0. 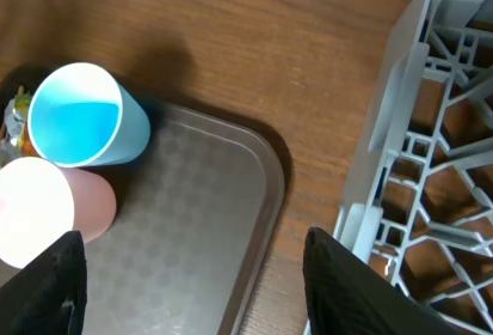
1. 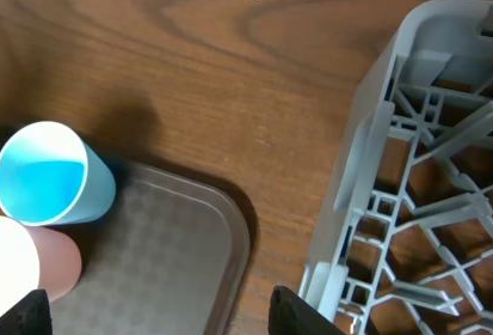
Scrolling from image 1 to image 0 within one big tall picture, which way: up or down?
Down
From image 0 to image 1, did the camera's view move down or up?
Up
